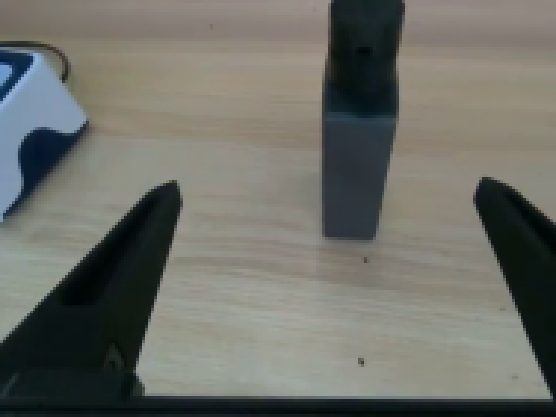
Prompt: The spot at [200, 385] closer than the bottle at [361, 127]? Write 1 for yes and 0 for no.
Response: 0

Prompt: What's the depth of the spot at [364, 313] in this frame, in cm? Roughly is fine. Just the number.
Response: 22

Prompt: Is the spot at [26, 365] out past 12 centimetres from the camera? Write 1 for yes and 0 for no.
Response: 0

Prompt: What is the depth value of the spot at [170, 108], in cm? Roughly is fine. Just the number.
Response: 34

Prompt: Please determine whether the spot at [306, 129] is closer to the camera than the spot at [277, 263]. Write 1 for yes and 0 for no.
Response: 0

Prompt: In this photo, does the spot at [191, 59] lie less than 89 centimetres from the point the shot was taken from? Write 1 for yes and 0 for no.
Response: 1

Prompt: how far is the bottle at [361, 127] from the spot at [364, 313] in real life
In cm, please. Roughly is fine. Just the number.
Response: 11

